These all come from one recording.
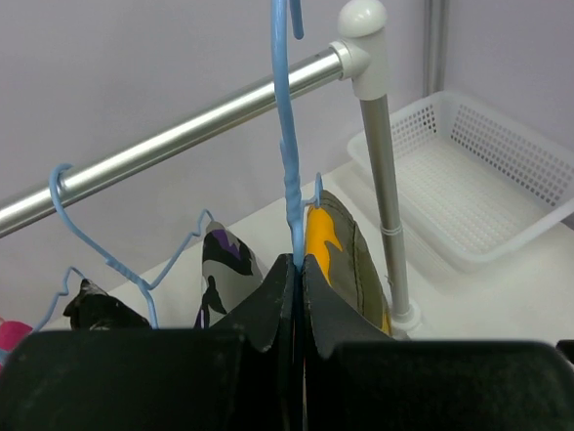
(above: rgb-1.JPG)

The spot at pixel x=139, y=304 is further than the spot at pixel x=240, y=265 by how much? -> ~28.1 centimeters
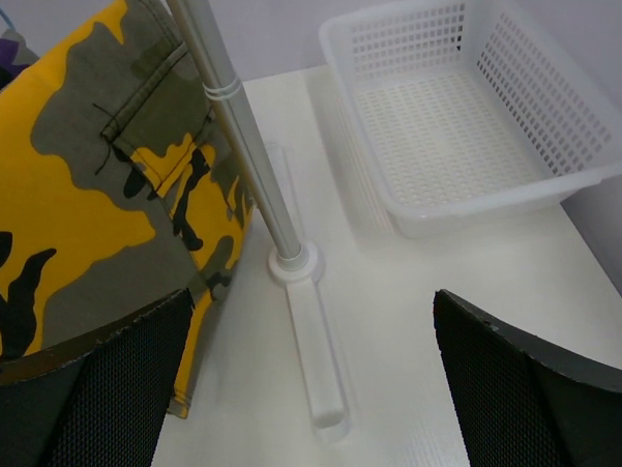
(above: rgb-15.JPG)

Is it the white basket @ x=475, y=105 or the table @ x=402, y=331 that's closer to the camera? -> The table
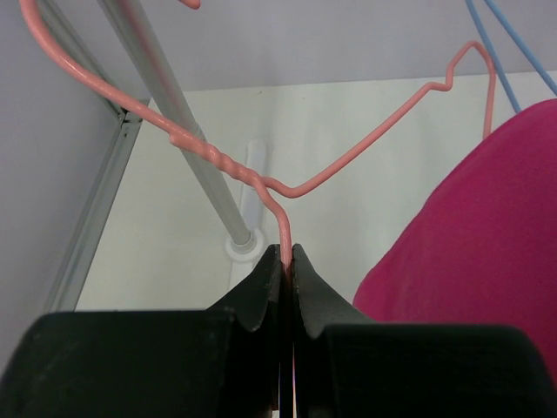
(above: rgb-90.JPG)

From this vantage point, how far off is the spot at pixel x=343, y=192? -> ~51.7 centimeters
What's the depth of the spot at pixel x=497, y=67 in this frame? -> ~56.1 centimeters
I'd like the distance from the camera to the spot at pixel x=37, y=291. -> ~53.3 centimeters
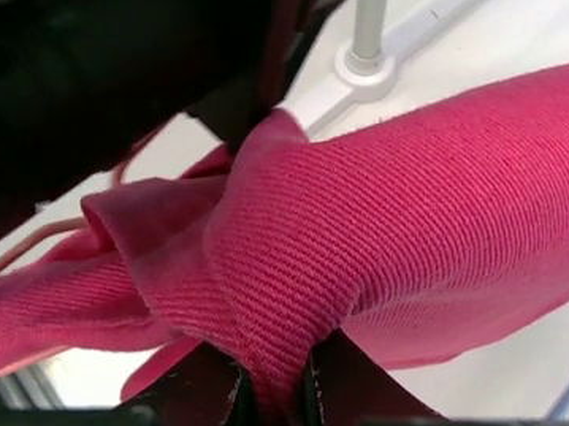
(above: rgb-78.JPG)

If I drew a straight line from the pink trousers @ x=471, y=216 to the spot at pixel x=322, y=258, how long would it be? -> ~3.5 centimeters
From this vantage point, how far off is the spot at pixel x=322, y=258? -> ~10.1 centimeters
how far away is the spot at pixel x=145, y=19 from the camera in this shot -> ~12.9 centimeters
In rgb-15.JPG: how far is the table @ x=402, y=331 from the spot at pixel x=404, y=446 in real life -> ~10.7 centimeters
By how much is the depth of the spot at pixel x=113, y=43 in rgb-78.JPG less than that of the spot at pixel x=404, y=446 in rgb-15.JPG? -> 23.0 centimeters
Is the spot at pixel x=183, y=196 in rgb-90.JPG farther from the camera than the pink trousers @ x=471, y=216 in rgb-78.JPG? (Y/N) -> Y
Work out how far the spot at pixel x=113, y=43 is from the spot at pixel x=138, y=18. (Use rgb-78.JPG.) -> ~0.8 centimeters
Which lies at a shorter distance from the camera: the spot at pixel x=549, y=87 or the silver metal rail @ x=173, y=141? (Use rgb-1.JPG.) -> The silver metal rail @ x=173, y=141
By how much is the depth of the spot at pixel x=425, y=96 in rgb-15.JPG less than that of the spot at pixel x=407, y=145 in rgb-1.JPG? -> 19.2 centimeters
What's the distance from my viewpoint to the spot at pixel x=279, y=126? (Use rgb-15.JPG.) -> ~59.8 centimeters
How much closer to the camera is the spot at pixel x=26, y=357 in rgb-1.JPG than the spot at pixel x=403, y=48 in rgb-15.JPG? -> 55.2 centimeters
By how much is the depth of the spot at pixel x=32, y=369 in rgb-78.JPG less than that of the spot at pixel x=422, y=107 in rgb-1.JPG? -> 24.4 centimeters
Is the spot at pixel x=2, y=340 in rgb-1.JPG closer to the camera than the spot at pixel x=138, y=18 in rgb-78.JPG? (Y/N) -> N
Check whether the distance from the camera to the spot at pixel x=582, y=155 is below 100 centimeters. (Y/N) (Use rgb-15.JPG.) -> Y
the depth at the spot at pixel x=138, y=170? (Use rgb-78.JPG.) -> ~56.9 centimeters
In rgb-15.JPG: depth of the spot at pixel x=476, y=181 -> ~49.9 centimeters
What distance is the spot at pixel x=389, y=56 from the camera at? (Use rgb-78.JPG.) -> ~56.9 centimeters
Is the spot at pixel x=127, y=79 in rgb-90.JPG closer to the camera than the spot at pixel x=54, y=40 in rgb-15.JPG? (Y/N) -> N
